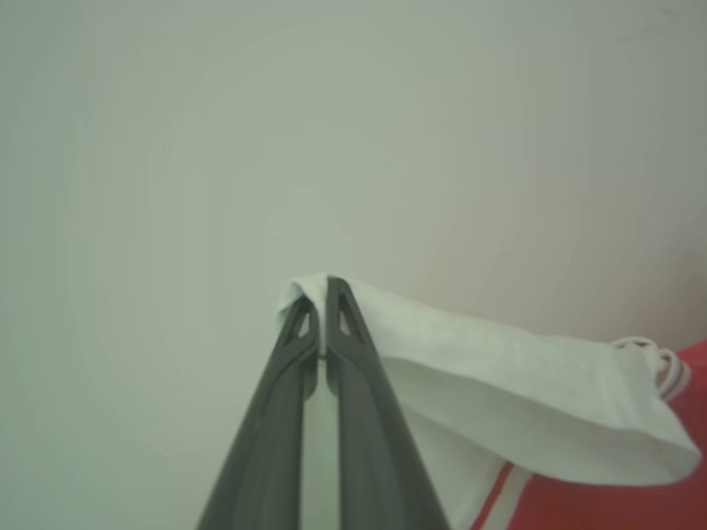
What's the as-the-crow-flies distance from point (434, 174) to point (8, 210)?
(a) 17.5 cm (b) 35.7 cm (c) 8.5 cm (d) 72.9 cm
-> (b) 35.7 cm
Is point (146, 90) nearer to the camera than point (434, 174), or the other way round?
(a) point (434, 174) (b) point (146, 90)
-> (b) point (146, 90)
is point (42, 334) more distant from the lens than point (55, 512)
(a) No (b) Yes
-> (b) Yes
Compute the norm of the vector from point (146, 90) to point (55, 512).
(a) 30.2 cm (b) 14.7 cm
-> (a) 30.2 cm
